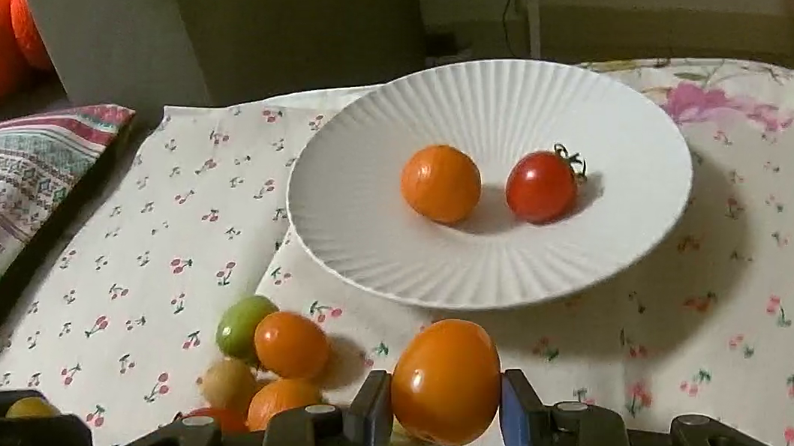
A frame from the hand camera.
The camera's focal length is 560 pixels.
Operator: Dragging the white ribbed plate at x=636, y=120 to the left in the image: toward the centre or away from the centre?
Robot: toward the centre
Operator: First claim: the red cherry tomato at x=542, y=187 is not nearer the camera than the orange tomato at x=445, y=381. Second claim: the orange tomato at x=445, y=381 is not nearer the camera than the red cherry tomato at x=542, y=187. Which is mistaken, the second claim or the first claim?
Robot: the second claim
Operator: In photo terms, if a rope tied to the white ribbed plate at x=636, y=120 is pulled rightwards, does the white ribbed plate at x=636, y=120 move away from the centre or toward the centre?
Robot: away from the centre
